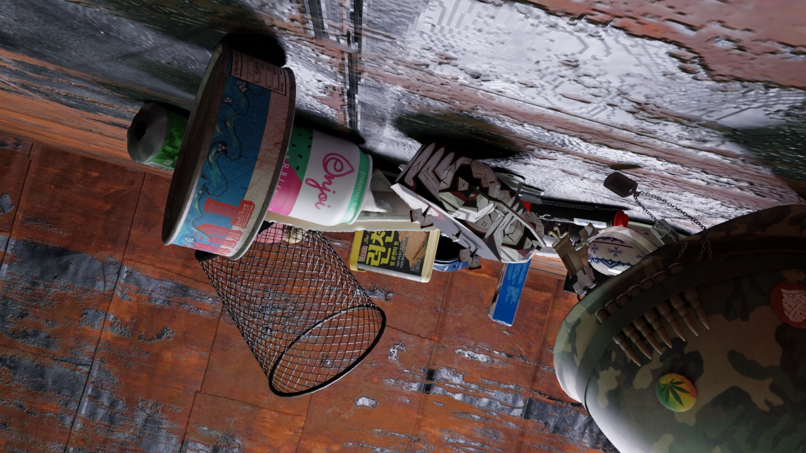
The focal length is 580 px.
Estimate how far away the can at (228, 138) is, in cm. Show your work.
Edges: (258, 59), (203, 251)
Real size across the line of sight ≈ 12.8 cm
Apparent size = sqrt((258 - 203)^2 + (251 - 59)^2) = 200 px
Distance = focal length * real size / apparent size = 580 * 12.8 / 200 = 37.1 cm
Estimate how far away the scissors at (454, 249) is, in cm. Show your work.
Edges: (437, 248), (555, 255)
Real size across the line of sight ≈ 13.6 cm
Apparent size = sqrt((555 - 437)^2 + (255 - 248)^2) = 118 px
Distance = focal length * real size / apparent size = 580 * 13.6 / 118 = 66.8 cm
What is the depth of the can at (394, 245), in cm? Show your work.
Edges: (382, 174), (361, 271)
Real size across the line of sight ≈ 13.4 cm
Apparent size = sqrt((382 - 361)^2 + (271 - 174)^2) = 99 px
Distance = focal length * real size / apparent size = 580 * 13.4 / 99 = 78.5 cm
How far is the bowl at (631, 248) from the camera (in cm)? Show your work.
Edges: (591, 266), (660, 224)
Real size across the line of sight ≈ 9.3 cm
Apparent size = sqrt((660 - 591)^2 + (266 - 224)^2) = 81 px
Distance = focal length * real size / apparent size = 580 * 9.3 / 81 = 66.6 cm
